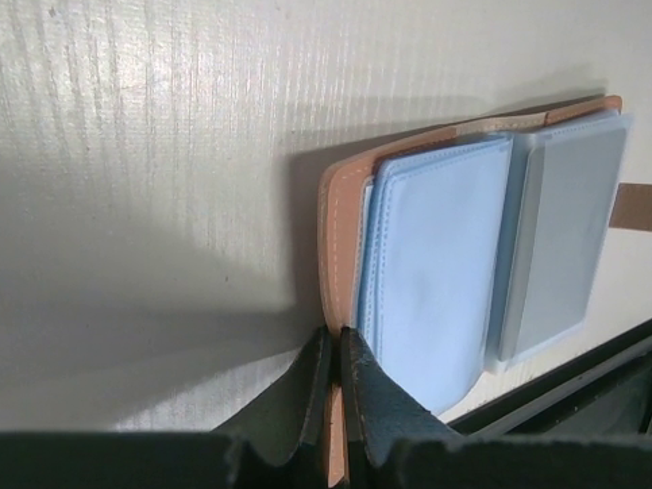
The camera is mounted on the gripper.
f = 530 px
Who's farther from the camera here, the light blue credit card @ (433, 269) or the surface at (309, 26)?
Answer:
light blue credit card @ (433, 269)
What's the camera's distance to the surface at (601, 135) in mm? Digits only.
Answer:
193
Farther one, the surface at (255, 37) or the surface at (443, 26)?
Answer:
surface at (443, 26)
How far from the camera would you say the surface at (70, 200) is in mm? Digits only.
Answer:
100
